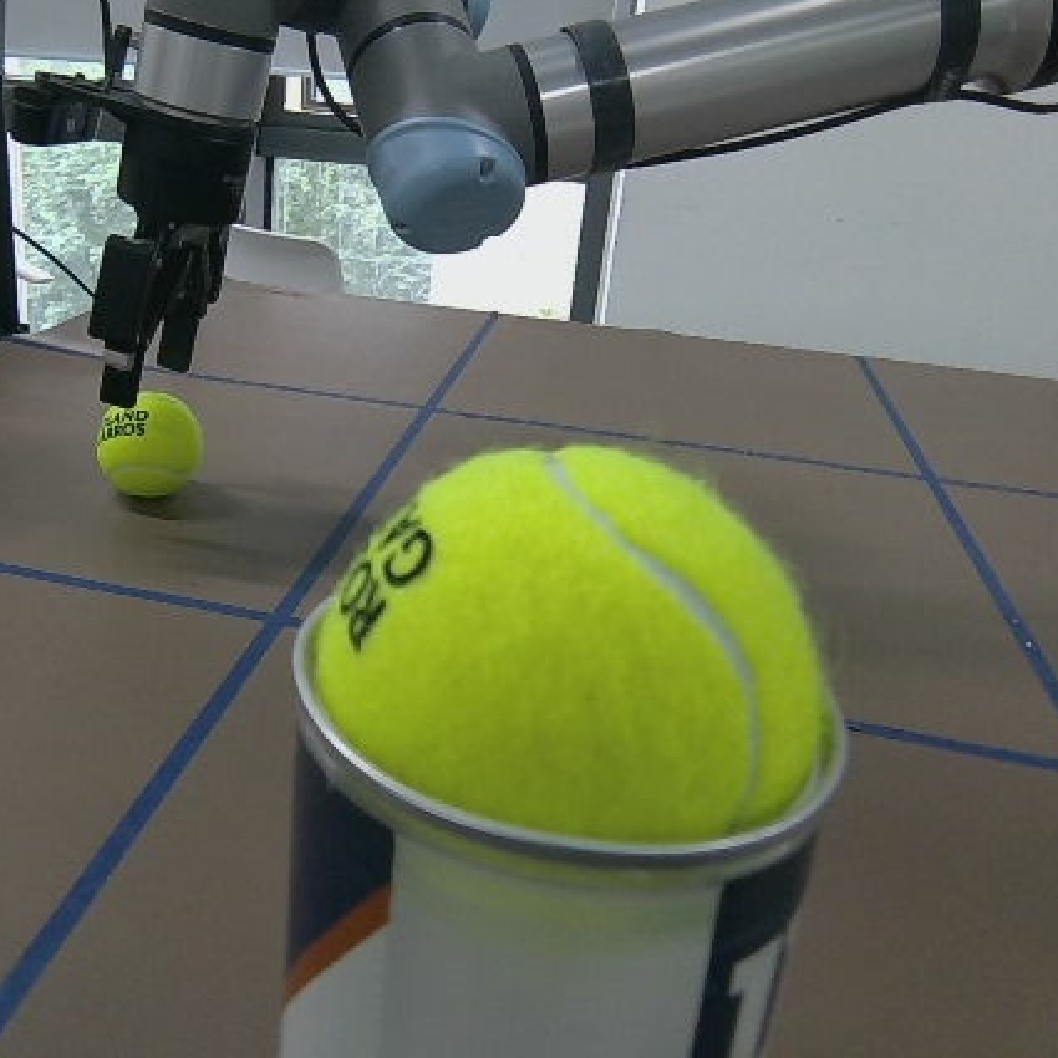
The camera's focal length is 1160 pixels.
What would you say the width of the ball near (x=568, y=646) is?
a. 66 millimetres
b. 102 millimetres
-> a
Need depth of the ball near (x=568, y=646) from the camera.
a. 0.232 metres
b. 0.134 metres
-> b
